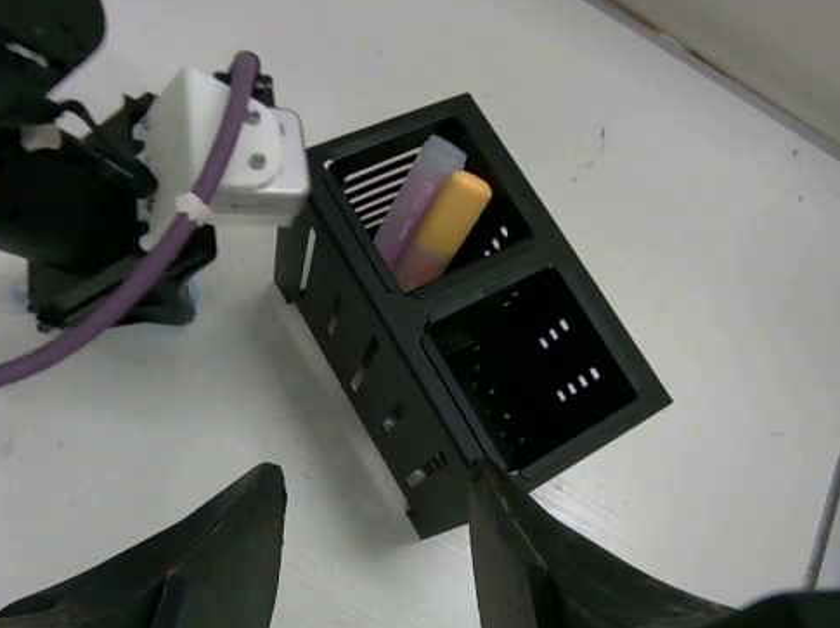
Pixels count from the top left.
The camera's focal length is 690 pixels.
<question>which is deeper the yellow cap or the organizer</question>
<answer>the organizer</answer>
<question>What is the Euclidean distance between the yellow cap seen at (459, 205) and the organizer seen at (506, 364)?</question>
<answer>10.9 centimeters</answer>
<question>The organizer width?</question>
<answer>14.6 centimeters</answer>
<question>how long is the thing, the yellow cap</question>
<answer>4.4 centimeters</answer>
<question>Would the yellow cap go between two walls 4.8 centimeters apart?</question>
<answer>yes</answer>
